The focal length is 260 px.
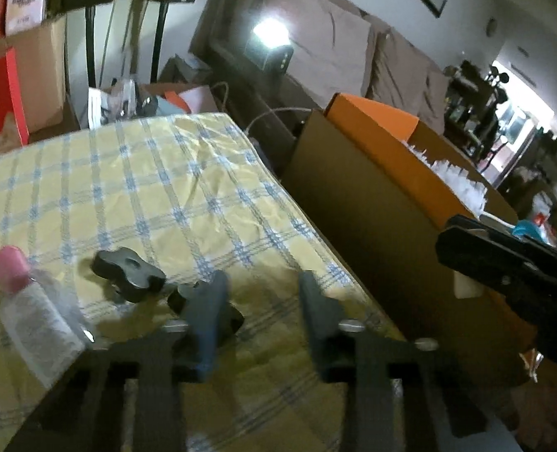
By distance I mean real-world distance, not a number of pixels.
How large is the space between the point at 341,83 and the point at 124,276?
967mm

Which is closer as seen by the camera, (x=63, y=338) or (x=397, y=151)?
(x=63, y=338)

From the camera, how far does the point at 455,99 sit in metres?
1.840

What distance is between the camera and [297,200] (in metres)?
0.283

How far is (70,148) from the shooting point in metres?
0.171

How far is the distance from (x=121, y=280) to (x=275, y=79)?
541 millimetres

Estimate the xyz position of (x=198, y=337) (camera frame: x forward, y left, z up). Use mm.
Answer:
(70, 24, -34)

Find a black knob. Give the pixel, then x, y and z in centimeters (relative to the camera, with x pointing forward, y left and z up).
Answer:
[129, 274], at (11.1, 7.4, -2.5)

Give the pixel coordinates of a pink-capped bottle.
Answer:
(30, 303)

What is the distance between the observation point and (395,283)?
0.202 meters

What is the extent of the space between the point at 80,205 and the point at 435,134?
473mm

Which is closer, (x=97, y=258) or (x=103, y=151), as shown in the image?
(x=97, y=258)

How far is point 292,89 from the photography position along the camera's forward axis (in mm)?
501

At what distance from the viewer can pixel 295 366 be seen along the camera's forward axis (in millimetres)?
134

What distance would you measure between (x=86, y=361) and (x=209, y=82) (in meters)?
0.805

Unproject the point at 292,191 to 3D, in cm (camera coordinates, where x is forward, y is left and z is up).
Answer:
(28.6, -1.6, 3.9)

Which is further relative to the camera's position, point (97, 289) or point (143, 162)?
point (143, 162)

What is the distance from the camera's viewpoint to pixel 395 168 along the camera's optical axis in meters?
0.185

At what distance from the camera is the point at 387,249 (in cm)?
20.4
